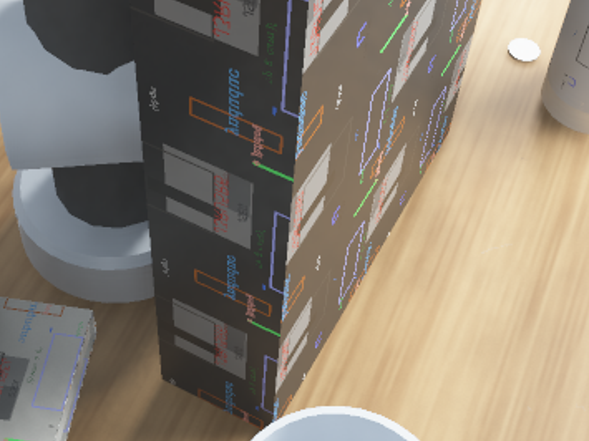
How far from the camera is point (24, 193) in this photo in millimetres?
499

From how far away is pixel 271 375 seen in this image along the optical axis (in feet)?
1.417

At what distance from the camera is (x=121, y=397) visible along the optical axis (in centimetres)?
47.9

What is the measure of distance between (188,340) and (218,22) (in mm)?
182

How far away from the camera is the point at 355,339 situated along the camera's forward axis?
0.503m

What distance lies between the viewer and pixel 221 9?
29.2 cm

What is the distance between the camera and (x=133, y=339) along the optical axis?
0.497 m

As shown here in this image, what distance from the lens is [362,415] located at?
39.6 centimetres

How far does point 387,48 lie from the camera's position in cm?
37.4

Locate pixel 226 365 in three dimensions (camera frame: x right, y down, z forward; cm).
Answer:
(-2.8, 5.9, 44.4)

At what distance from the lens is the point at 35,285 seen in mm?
511

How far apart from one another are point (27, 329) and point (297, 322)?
0.351 feet

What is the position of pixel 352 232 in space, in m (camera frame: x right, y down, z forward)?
(0.024, 0.005, 0.452)

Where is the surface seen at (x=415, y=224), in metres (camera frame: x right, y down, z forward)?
(0.060, 0.002, 0.545)
